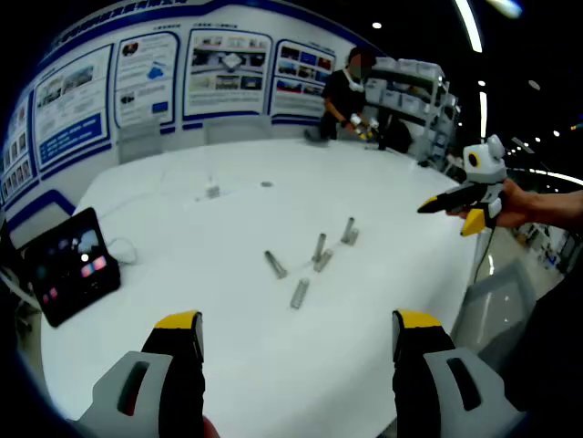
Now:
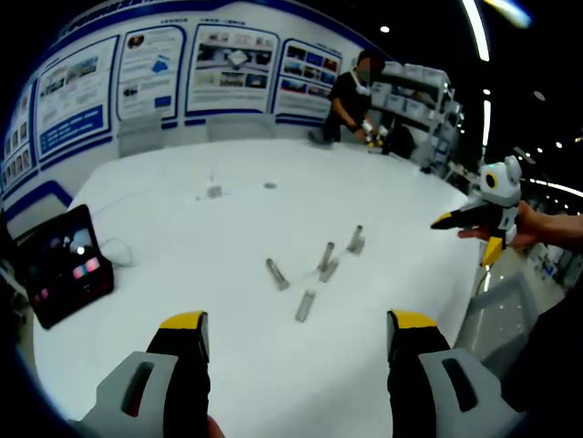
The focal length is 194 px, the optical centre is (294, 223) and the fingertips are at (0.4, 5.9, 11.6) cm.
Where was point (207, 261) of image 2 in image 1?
[207, 257]
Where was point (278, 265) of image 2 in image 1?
[276, 256]
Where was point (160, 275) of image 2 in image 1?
[164, 271]
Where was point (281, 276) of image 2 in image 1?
[279, 266]
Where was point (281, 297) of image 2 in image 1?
[279, 287]
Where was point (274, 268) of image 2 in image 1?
[272, 259]
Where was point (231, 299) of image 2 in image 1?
[231, 291]
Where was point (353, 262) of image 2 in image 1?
[348, 253]
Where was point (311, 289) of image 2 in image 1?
[305, 278]
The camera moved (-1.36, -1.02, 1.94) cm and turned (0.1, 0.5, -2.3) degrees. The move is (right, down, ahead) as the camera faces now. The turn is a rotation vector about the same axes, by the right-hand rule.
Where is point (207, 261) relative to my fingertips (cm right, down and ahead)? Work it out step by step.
In image 1: (207, 257)
Lens distortion: small
With the camera's turn undone = (207, 257) rotated by (-0.1, -0.5, 2.3) degrees = (204, 254)
Shift in y = 254 - 261 = -7 px, too small to triangulate
Estimated depth ~ 29.6 cm
Right of the camera ~ -14.6 cm
Down from the camera ~ 6.3 cm
Offset = (right, down, depth) - fingertips = (-14.6, 6.3, 29.6) - (0.4, 5.9, 11.6) = (-15.0, 0.4, 18.0) cm
Would closing now pinch that exact spot? no
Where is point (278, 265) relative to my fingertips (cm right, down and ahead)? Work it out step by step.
In image 1: (276, 256)
Lens distortion: small
With the camera's turn undone = (276, 256) rotated by (-0.1, -0.5, 2.3) degrees = (273, 256)
Shift in y = 256 - 265 = -9 px, too small to triangulate
Estimated depth ~ 32.0 cm
Right of the camera = (x - centre x) * depth / focal length = (278 - 294) * 32.0 / 194 = -2.6 cm
Down from the camera = (y - centre y) * depth / focal length = (265 - 223) * 32.0 / 194 = 6.9 cm
Offset = (right, down, depth) - fingertips = (-2.6, 6.9, 32.0) - (0.4, 5.9, 11.6) = (-3.0, 1.0, 20.4) cm
Would closing now pinch that exact spot? no
